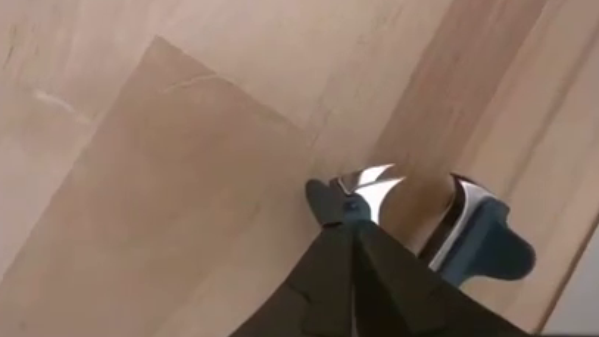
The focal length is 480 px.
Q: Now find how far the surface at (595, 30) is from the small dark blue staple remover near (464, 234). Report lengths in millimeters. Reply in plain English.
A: The 3D distance between the small dark blue staple remover near (464, 234) and the surface at (595, 30) comes to 89 mm.
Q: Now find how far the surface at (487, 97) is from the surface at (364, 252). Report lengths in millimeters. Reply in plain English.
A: The 3D distance between the surface at (364, 252) and the surface at (487, 97) comes to 90 mm.
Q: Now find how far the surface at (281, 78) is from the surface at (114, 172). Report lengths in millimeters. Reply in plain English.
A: The 3D distance between the surface at (114, 172) and the surface at (281, 78) comes to 51 mm.
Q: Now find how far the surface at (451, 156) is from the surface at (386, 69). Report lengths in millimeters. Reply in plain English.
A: The 3D distance between the surface at (386, 69) and the surface at (451, 156) comes to 35 mm.
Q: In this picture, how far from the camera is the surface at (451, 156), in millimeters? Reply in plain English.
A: The distance from the camera to the surface at (451, 156) comes out to 151 mm.
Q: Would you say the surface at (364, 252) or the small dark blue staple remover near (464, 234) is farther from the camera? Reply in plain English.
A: Checking the surface at (364, 252) against the small dark blue staple remover near (464, 234), the farther from the camera turns out to be the small dark blue staple remover near (464, 234).
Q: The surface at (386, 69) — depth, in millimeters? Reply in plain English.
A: The surface at (386, 69) appears at a camera distance of 142 mm.
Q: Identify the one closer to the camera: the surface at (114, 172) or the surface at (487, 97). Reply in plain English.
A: The nearer to the camera, of the surface at (114, 172) and the surface at (487, 97), is the surface at (114, 172).
